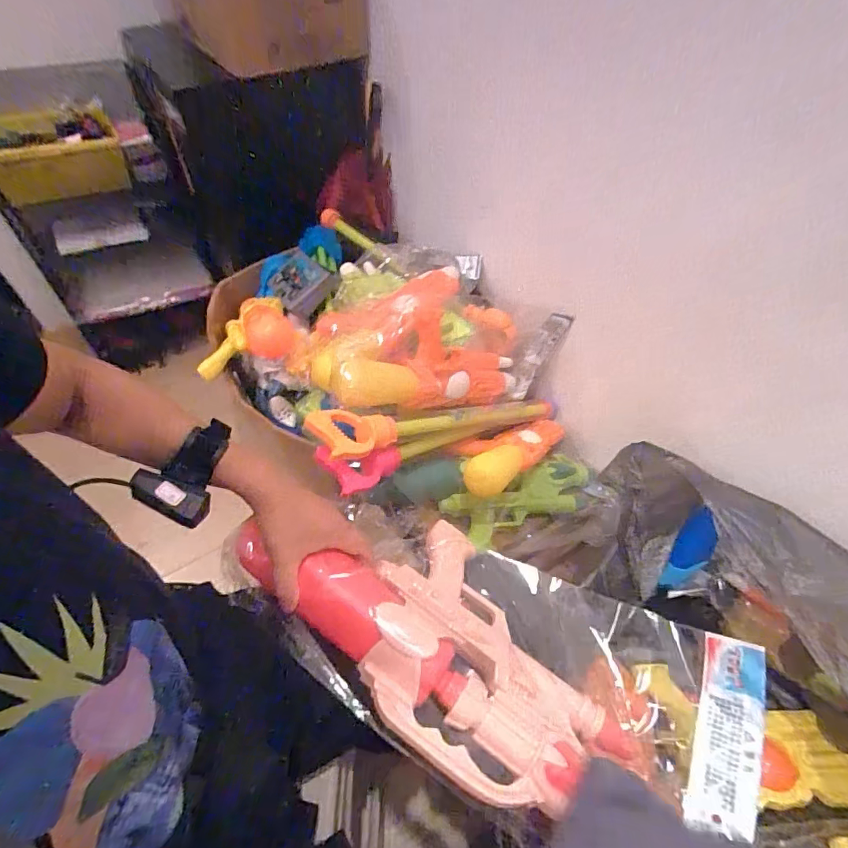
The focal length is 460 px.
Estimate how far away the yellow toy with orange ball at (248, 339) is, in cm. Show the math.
Opposite edges: (198, 366), (294, 338)
True size ≈ 18.8 cm
Apparent size = √((294 − 198)² + (366 − 338)²) = 100 px
Depth = focal length × true size ÷ apparent size = 460 × 18.8 ÷ 100 = 86.5 cm
